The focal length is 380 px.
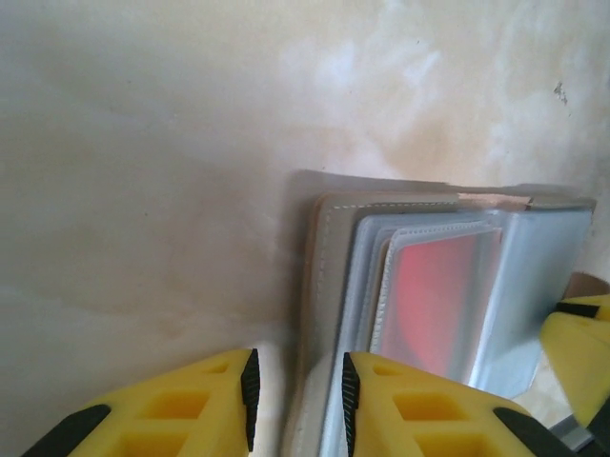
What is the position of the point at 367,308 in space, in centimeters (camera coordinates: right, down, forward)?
(1.9, 2.1, 10.3)

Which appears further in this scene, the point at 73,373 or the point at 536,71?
the point at 536,71

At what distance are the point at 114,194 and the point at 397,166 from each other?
7.5cm

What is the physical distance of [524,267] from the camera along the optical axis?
0.15m

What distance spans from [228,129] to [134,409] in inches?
2.19

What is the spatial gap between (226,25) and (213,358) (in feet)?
0.23

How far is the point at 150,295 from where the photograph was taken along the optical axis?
8.0 cm

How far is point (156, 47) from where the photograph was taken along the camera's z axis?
0.223 ft

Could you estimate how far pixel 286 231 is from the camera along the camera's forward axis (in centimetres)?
9.4

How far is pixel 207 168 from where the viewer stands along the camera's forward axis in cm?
7.9

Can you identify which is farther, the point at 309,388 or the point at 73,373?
the point at 309,388

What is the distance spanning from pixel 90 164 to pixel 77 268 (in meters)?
0.02

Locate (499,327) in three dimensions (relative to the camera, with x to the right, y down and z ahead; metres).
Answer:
(0.084, 0.040, 0.155)

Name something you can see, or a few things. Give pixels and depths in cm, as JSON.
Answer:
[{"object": "red card", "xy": [438, 295], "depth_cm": 12.3}]

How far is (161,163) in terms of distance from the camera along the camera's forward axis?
74 millimetres

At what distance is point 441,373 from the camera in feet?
0.45

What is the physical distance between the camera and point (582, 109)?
0.518 ft

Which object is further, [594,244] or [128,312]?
[594,244]
